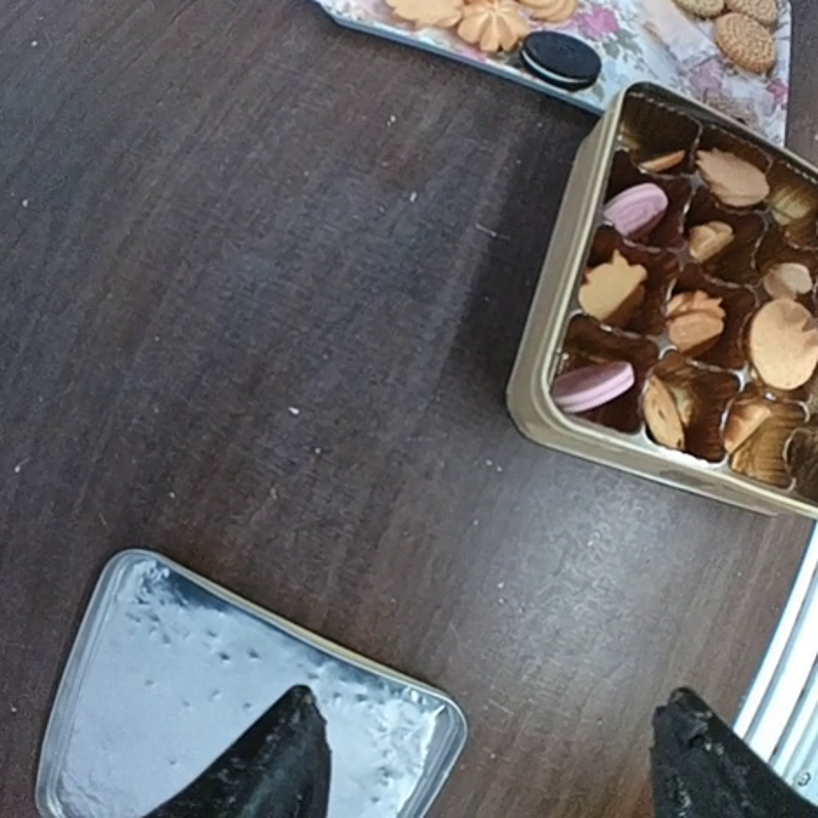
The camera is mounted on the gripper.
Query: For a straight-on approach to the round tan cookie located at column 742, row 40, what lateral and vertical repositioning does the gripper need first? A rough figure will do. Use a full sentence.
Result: Before approaching the round tan cookie located at column 742, row 40, the arm must first move 171 mm to the right and 189 mm up.
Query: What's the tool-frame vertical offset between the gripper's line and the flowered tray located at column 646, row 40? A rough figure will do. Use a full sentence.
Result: Looking through the wrist camera, the vertical separation between the gripper's forward line and the flowered tray located at column 646, row 40 is 177 mm up.
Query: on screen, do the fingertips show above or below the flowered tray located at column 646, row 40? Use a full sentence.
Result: In the 2D image, the fingertips are below the flowered tray located at column 646, row 40.
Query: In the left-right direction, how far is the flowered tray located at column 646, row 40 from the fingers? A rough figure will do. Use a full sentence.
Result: Measured left/right from the fingertips, the flowered tray located at column 646, row 40 sits 99 mm to the right.
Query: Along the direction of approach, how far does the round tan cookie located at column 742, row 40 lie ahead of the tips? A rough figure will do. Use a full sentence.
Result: Ignoring sideways offset, the round tan cookie located at column 742, row 40 is ahead of the fingertips along the approach axis by 334 mm.
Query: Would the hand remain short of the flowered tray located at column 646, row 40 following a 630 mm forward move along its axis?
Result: no
